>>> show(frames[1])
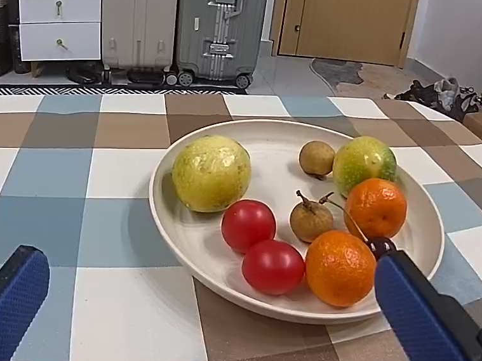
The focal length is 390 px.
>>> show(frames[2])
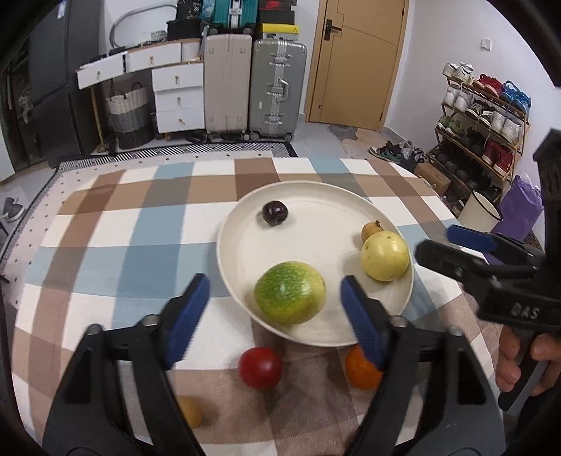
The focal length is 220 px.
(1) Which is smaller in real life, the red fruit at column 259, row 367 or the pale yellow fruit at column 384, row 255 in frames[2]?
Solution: the red fruit
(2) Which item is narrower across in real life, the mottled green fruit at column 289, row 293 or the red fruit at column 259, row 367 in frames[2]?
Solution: the red fruit
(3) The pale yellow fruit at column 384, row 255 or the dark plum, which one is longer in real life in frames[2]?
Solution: the pale yellow fruit
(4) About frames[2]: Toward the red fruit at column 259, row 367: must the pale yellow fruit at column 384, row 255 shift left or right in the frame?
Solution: left
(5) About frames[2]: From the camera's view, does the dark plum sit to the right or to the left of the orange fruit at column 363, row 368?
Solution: left
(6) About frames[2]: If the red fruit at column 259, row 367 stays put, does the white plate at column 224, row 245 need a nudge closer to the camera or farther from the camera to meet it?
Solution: closer
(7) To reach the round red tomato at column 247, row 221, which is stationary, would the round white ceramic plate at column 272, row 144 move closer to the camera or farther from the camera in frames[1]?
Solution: closer
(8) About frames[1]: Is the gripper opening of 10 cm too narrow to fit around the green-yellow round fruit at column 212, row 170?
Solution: nope
